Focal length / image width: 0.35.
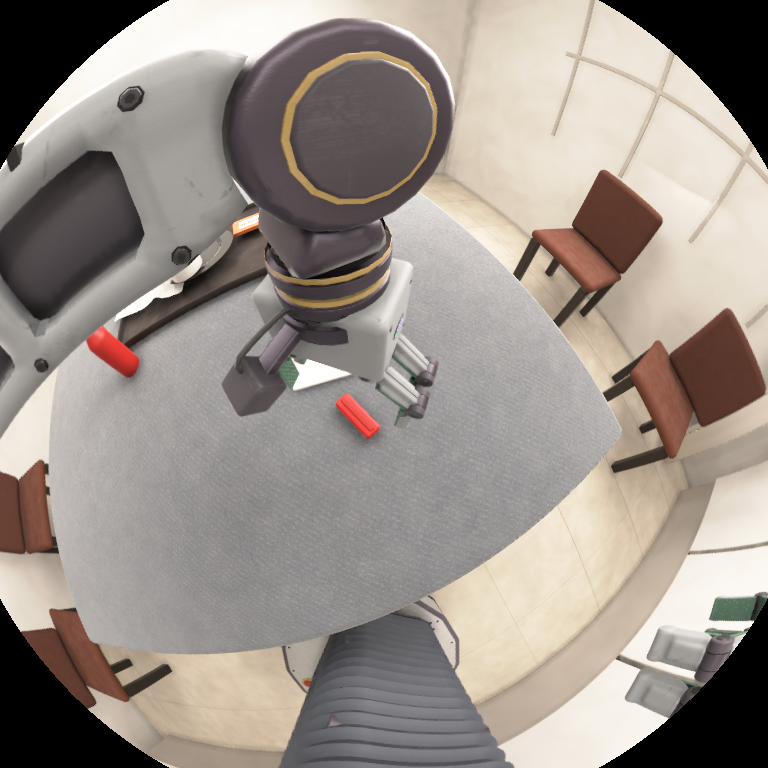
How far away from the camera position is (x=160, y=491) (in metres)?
0.293

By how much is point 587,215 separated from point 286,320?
6.191ft

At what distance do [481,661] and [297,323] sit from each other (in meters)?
1.463

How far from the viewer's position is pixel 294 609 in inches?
9.71

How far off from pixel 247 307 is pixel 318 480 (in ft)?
1.113

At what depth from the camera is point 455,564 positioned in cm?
28.4

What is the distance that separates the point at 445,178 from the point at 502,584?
341.7 cm

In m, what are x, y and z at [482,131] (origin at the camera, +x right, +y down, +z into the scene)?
(0.896, -2.298, 1.509)

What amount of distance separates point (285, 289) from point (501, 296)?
480 mm

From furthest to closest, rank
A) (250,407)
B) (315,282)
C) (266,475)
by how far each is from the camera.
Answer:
(266,475)
(250,407)
(315,282)

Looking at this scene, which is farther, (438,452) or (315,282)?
(438,452)

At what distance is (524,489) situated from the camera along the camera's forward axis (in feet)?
1.071

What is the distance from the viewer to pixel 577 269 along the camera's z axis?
101.5 cm

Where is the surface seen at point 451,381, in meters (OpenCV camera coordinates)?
(0.102, -0.004, 0.392)

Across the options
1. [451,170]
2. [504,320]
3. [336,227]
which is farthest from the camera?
[451,170]

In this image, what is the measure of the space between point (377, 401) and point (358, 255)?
291 millimetres

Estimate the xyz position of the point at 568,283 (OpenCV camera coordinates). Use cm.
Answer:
(143.7, -78.3, 161.5)

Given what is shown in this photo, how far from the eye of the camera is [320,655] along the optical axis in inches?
20.18

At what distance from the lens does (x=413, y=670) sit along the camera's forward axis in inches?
12.04

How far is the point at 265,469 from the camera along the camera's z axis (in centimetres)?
32.6

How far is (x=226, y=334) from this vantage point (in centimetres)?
41.3

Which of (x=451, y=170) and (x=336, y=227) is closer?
(x=336, y=227)

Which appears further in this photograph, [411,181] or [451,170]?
[451,170]
